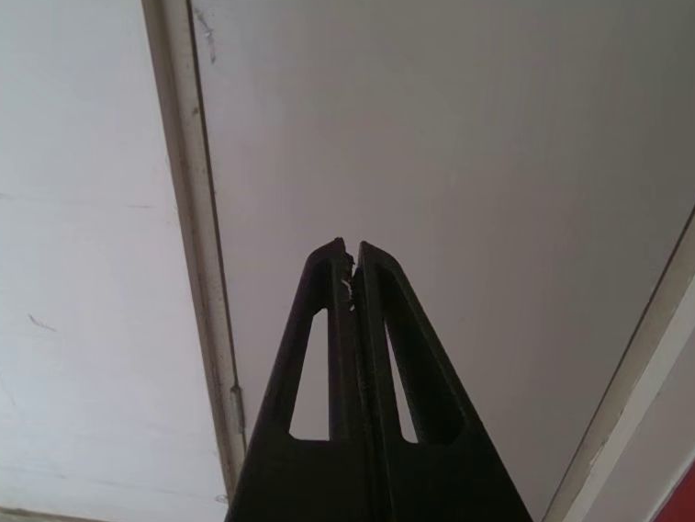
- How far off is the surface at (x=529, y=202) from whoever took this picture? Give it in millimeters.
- 640 mm.
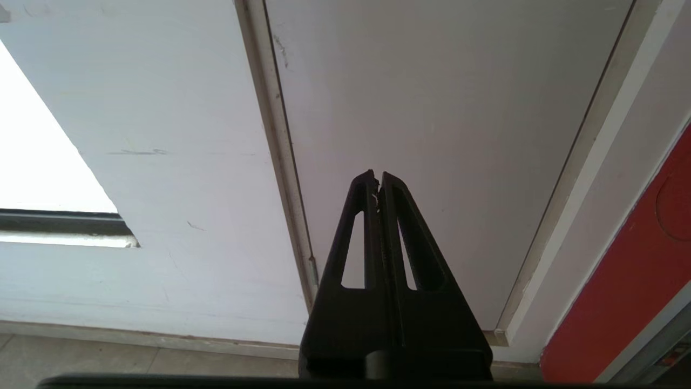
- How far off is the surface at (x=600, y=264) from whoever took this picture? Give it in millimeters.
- 698 mm.
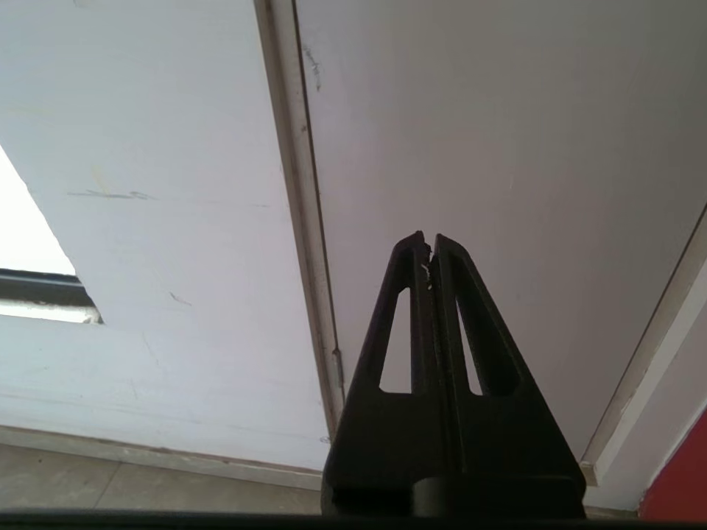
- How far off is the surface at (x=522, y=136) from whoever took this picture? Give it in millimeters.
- 562 mm.
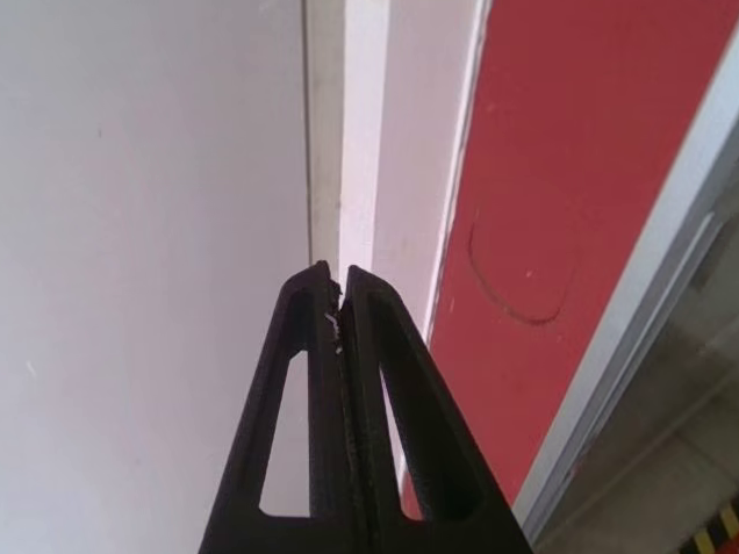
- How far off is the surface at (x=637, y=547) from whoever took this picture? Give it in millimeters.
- 1340 mm.
